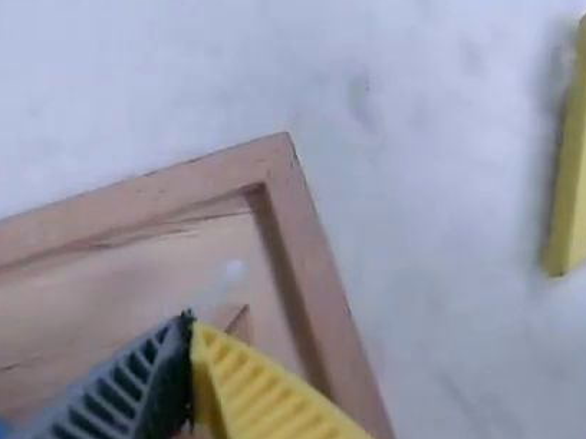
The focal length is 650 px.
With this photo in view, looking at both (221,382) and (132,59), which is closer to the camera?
(221,382)

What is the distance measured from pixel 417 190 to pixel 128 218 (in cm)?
7.2

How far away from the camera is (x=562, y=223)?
0.17m

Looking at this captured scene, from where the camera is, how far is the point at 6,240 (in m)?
0.15

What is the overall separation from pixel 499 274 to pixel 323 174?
49 millimetres

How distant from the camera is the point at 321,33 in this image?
173 mm

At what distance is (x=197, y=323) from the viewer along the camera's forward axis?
124 millimetres

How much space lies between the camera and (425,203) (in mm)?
166

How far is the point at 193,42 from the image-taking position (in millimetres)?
169

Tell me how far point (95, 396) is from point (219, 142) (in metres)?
0.08

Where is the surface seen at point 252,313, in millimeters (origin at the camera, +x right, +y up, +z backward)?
(-10, -23, -155)

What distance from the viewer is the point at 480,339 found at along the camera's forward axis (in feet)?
0.53

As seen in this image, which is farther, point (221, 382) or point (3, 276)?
point (3, 276)

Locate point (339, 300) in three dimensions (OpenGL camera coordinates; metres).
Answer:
(0.011, -0.019, -0.156)

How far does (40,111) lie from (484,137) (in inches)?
4.45

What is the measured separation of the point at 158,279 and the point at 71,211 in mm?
27

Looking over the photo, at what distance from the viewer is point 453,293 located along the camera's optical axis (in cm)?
16.2

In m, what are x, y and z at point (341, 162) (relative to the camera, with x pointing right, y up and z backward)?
(0.012, 0.014, -0.166)

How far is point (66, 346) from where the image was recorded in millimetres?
148

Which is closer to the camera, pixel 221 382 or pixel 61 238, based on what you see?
pixel 221 382
